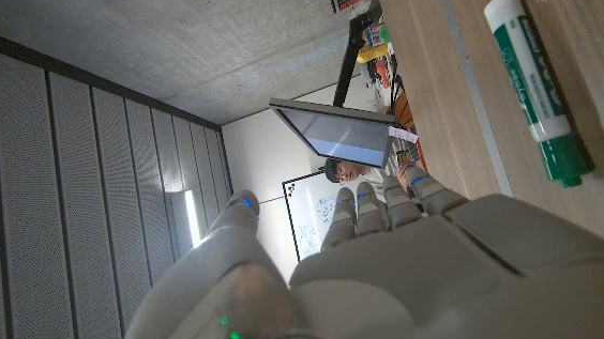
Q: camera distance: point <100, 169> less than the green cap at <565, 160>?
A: No.
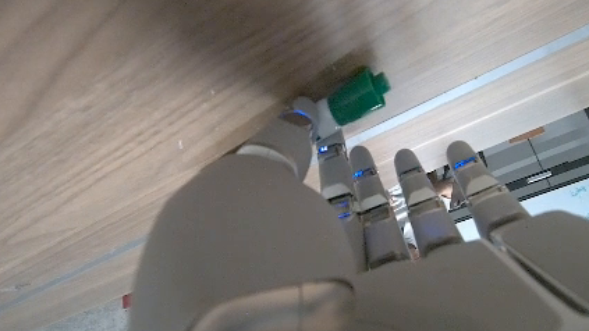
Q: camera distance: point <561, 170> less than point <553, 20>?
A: No.
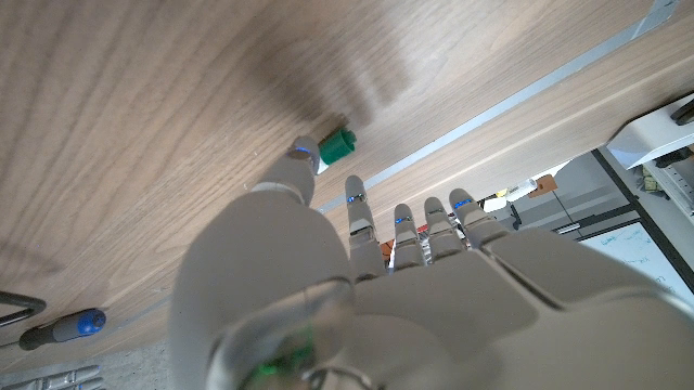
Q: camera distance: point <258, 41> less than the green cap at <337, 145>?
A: Yes.
